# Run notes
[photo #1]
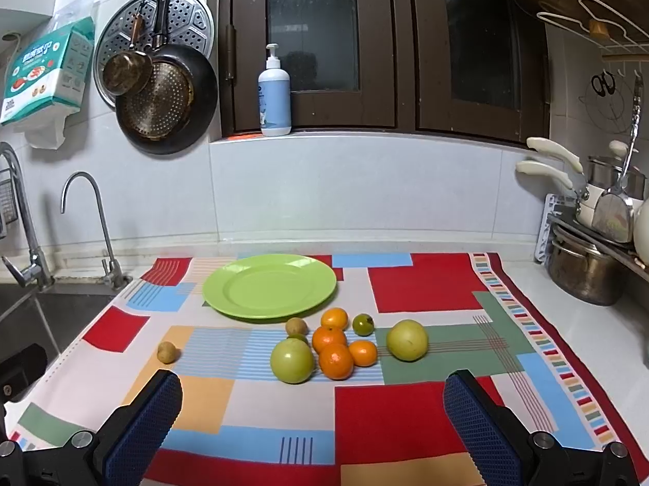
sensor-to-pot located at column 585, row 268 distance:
43.3 centimetres
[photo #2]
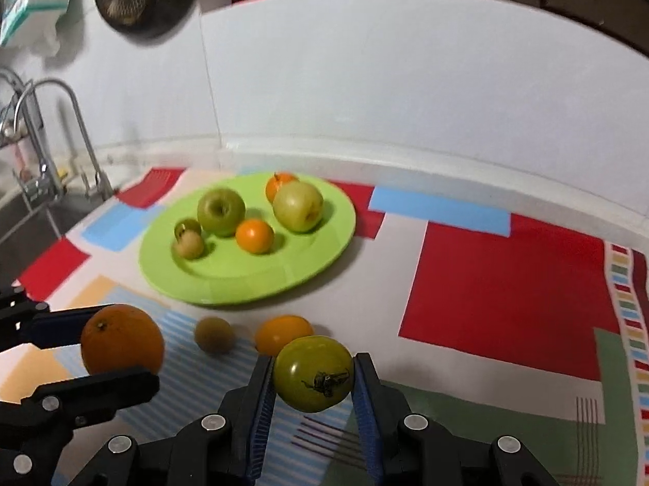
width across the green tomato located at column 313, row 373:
2.8 centimetres
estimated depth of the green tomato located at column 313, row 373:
10.2 centimetres
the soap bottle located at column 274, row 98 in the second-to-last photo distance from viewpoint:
51.6 centimetres
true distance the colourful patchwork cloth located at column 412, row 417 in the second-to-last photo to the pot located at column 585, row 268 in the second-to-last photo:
46.3 centimetres
